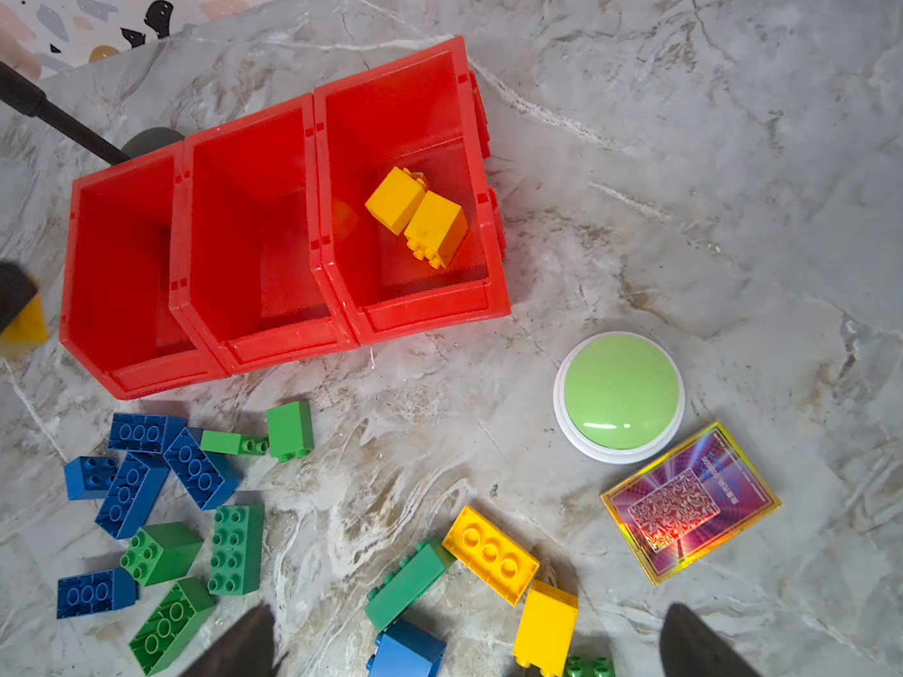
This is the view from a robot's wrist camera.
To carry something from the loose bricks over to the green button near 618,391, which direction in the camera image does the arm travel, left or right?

right

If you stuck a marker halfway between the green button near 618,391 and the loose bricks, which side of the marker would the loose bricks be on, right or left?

left

